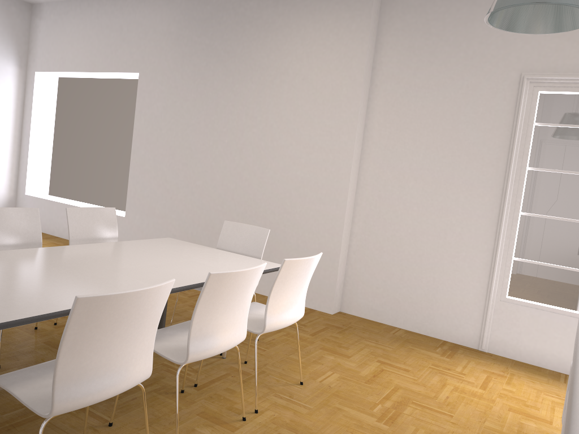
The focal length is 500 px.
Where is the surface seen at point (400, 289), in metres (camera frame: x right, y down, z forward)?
(1.11, 0.82, 5.00)

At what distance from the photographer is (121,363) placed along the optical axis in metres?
2.00

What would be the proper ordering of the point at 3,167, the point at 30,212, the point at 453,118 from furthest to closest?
the point at 3,167
the point at 453,118
the point at 30,212

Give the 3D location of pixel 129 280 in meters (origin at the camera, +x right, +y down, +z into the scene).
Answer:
(-0.89, 0.41, 2.78)

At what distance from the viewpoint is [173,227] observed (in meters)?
6.32

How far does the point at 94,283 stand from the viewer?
8.63 feet

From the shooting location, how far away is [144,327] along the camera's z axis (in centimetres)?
207

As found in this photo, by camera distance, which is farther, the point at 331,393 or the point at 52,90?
the point at 52,90

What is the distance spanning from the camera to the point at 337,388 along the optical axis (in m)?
3.42

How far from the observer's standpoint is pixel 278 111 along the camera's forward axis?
5518mm

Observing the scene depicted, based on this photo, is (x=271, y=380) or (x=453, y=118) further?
(x=453, y=118)

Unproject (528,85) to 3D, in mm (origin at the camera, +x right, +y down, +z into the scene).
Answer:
(2088, -1062, 4382)

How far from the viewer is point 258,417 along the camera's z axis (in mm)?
2897

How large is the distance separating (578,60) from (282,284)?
3228 mm

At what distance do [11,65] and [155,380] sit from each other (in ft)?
21.5

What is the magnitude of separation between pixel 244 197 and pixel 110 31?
128 inches

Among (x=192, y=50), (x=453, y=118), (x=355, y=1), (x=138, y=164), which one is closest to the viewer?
(x=453, y=118)

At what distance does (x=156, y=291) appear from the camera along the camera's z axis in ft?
6.58

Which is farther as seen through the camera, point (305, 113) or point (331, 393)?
point (305, 113)

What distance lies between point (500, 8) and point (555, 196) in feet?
8.68

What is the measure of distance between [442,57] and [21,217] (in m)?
3.89

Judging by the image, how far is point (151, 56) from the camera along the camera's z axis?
6.51m

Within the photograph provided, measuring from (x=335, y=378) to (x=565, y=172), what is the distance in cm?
264
